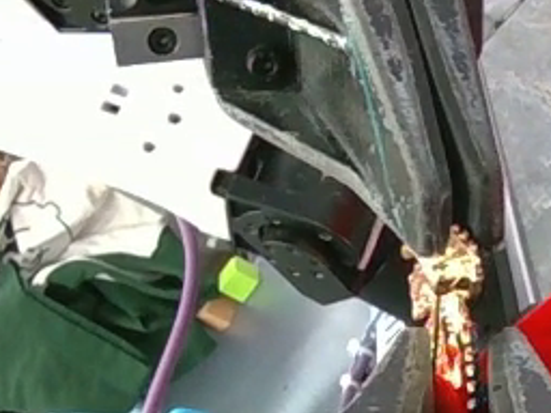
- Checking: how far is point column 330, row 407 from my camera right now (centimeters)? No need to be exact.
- It's 59 centimeters away.
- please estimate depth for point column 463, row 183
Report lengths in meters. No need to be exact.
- Estimated at 0.13 meters.
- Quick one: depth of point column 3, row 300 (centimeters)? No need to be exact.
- 82 centimeters, roughly.
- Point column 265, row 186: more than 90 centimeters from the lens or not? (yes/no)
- no
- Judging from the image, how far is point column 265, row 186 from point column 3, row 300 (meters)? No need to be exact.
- Around 0.44 meters, point to point.
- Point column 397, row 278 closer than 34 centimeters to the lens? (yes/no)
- no
